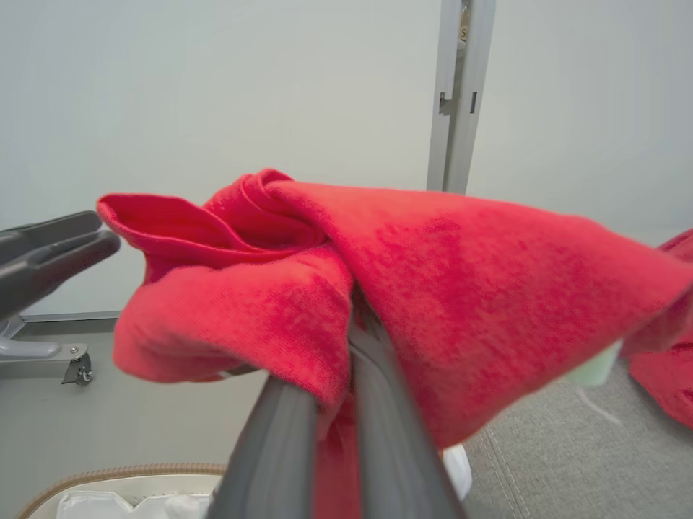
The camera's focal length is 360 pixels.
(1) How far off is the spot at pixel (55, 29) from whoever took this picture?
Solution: Roughly 55.9 centimetres from the viewpoint.
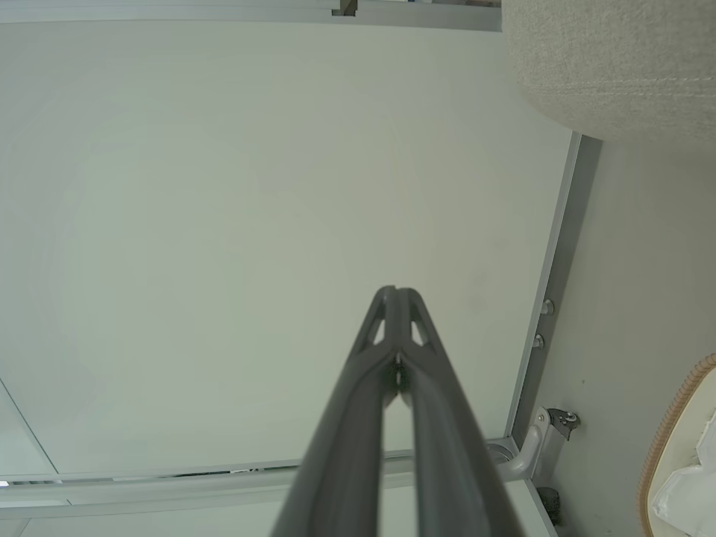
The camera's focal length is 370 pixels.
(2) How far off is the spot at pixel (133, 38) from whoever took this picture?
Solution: Roughly 59.5 centimetres from the viewpoint.
